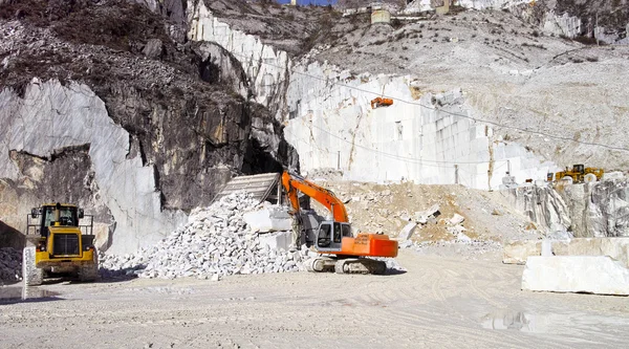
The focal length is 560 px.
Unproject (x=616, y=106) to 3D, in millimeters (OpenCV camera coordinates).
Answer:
(17666, -3980, 32750)

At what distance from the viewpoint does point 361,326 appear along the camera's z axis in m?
8.12

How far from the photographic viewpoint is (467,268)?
60.2 ft

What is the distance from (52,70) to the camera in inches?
910

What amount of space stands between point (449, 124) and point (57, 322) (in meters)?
32.3

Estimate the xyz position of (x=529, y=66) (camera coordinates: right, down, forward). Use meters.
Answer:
(18.23, -9.14, 47.44)

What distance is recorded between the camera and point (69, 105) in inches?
883

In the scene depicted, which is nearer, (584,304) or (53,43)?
(584,304)

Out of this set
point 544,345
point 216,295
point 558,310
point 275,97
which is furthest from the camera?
point 275,97

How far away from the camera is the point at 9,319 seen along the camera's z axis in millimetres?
8320

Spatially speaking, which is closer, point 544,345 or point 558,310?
point 544,345

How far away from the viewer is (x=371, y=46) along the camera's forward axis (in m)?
54.8

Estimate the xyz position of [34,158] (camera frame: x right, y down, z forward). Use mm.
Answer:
(-10823, -607, 21641)

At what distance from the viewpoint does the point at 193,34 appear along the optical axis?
60.5 m

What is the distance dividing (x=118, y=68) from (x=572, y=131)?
24.6m

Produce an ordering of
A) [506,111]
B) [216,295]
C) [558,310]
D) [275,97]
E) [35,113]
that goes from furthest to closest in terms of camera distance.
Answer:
[275,97]
[506,111]
[35,113]
[216,295]
[558,310]

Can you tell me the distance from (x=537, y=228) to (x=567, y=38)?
4031 centimetres

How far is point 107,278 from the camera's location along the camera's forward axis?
15.9 meters

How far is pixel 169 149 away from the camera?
23328 millimetres

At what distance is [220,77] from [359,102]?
46.4 ft

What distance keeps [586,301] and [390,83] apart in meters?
34.1

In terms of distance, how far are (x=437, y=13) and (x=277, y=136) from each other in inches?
1539
